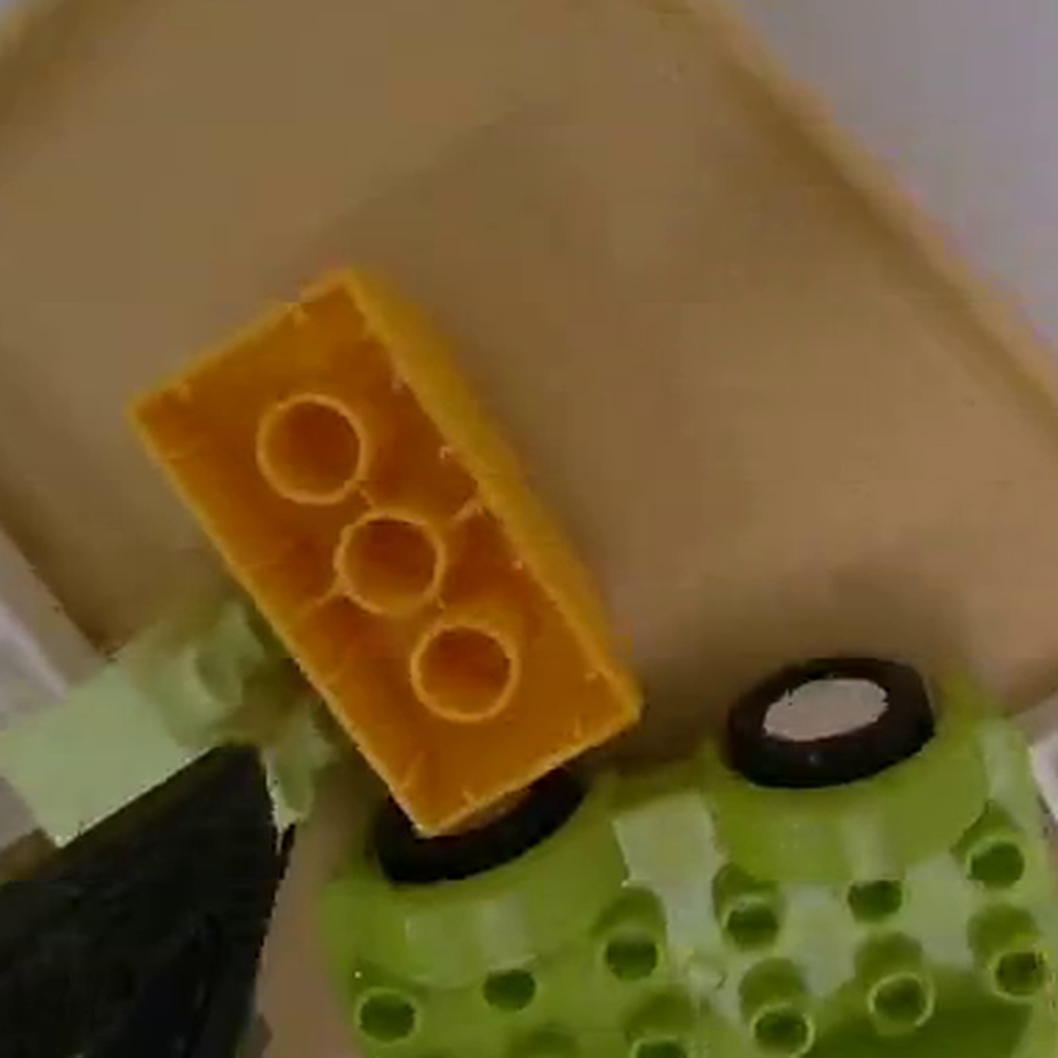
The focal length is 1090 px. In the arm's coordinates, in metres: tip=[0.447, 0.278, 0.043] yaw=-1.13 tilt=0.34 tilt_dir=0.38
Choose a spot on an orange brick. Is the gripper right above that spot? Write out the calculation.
Orange brick: at (326, 445)
Spot straight below the gripper: (674, 594)
Offset right in the picture ≈ -0.042 m
Offset up in the picture ≈ 0.025 m
Picture right, in the arm's axes = (cos(yaw), sin(yaw)) = (cos(-1.13), sin(-1.13)) = (0.427, -0.904)
Picture up, in the arm's axes = (-sin(yaw), cos(yaw)) = (0.904, 0.427)
Move = offset right × picture right + offset up × picture up = -0.042 × (0.427, -0.904) + 0.025 × (0.904, 0.427) = (0.005, 0.049) m
Goal = tip + move = (0.447, 0.278) + (0.005, 0.049) = (0.452, 0.327) m
Length of the move = √(0.005² + 0.049²) = 0.049 m
Lined up (within 0.02 m)? 0.049 ≥ 0.02, so no
